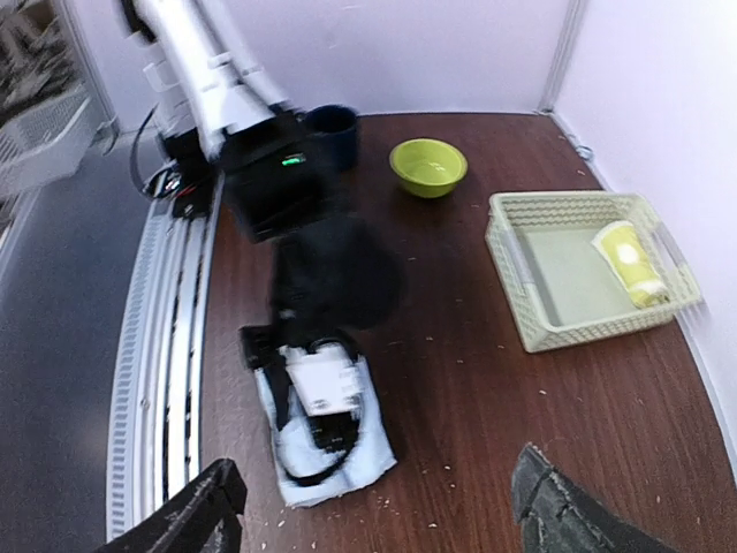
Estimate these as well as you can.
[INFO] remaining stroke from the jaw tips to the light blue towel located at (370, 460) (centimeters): 20.5
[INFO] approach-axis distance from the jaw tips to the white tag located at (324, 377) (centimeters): 17.8
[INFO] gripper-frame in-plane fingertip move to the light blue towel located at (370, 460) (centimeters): left: 0.7 / down: 24.1
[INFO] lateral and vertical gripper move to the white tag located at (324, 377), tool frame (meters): left: 0.042 / down: 0.107
